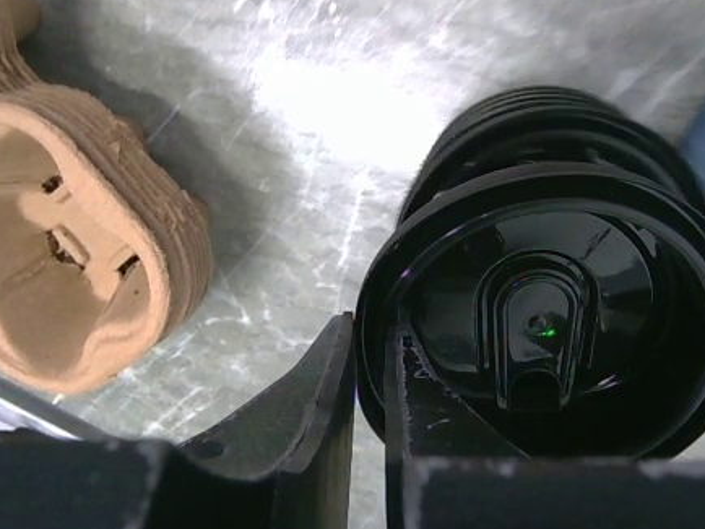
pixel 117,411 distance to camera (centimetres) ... 36.4
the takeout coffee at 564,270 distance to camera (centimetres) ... 14.6
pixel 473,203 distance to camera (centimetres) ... 13.5
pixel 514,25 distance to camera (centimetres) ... 22.2
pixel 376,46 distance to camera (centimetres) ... 24.0
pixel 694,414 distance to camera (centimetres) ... 14.3
